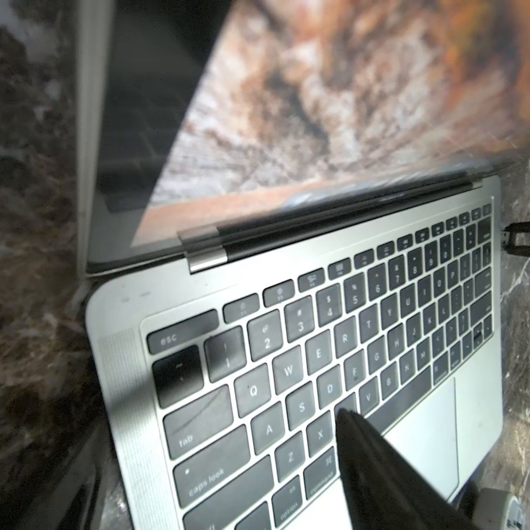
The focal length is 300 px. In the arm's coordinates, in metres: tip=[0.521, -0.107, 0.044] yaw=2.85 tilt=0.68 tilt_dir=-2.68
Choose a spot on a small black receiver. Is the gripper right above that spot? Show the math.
Small black receiver: at (505, 237)
Spot straight below the gripper: (206, 408)
Gap right in the picture: about 0.278 m
Gap up in the picture: about 0.061 m
Picture right, in the arm's axes = (cos(yaw), sin(yaw)) = (cos(2.85), sin(2.85)) = (-0.958, 0.287)
Picture up, in the arm's axes = (-sin(yaw), cos(yaw)) = (-0.287, -0.958)
Move = gap right * picture right + gap up * picture up = 0.278 * (-0.958, 0.287) + 0.061 * (-0.287, -0.958) = (-0.284, 0.021) m
Goal = tip + move = (0.521, -0.107) + (-0.284, 0.021) = (0.237, -0.086) m
Distance to move = sqrt((-0.284)^2 + 0.021^2) = 0.285 m
Lined up (within 0.02 m)? 0.285 >= 0.02, so no
